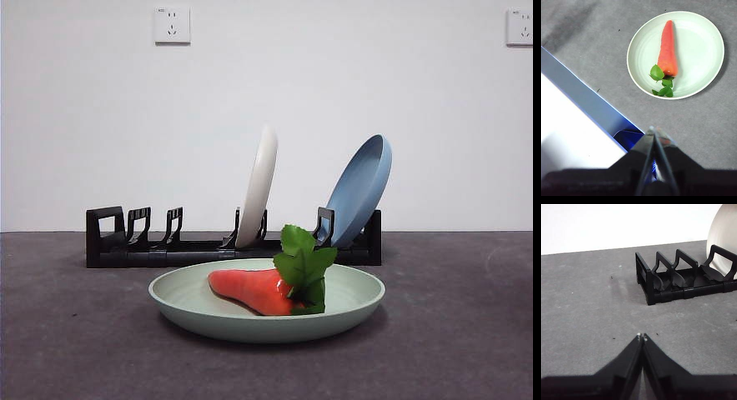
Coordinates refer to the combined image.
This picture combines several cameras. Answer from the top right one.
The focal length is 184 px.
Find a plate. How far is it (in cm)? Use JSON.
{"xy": [700, 45], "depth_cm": 39.1}
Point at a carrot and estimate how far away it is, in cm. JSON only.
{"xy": [667, 46], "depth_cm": 37.3}
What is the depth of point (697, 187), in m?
0.05
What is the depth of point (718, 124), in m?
0.34
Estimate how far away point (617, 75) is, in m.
0.42
